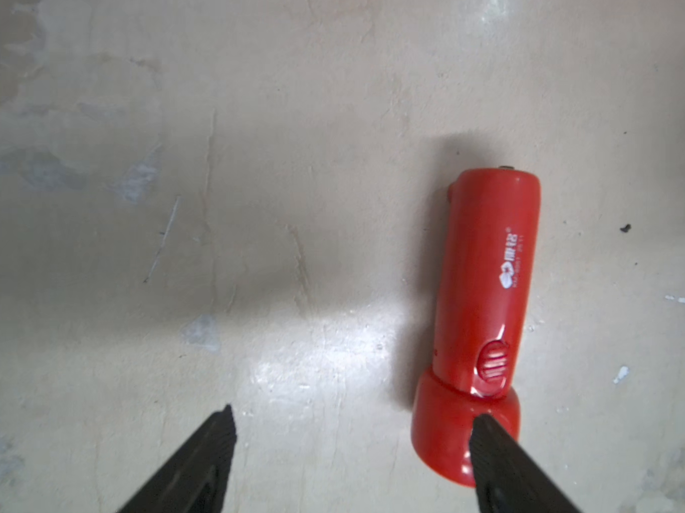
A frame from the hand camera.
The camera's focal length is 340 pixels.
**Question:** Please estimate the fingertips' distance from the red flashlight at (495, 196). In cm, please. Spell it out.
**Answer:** Ten centimetres

